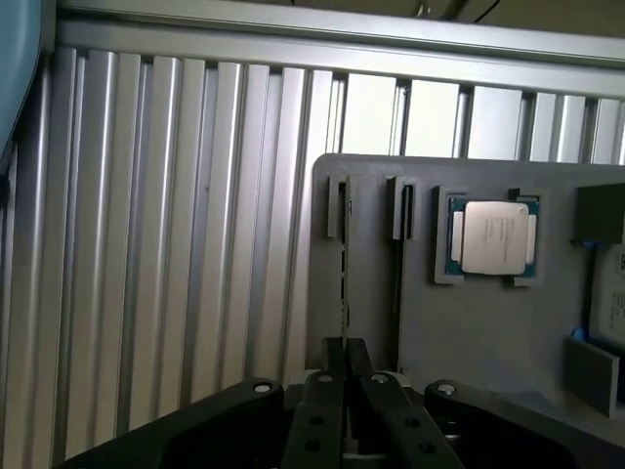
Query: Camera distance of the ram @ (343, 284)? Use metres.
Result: 0.232 m
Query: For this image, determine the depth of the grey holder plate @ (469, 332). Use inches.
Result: 9.3 in
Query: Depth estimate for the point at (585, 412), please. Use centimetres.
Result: 23.9 cm
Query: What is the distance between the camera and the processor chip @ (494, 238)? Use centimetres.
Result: 22.1 cm
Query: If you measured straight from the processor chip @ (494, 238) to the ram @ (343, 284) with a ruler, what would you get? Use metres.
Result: 0.092 m
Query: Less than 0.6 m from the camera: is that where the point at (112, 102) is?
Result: Yes
